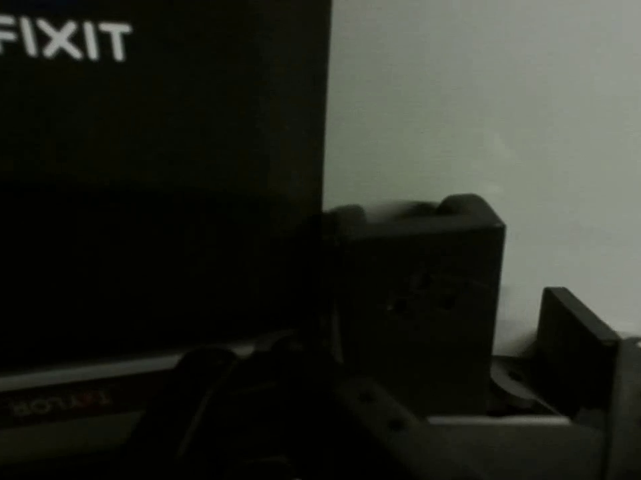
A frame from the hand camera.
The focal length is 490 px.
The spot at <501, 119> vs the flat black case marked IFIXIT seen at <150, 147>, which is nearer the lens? the flat black case marked IFIXIT seen at <150, 147>
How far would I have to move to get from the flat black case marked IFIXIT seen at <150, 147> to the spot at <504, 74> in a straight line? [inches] 4.2 in
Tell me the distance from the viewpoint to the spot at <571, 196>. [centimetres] 17.1 cm
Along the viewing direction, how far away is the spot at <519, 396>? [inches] 7.3 in
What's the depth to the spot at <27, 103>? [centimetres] 12.1 cm
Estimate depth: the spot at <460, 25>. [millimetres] 144 mm
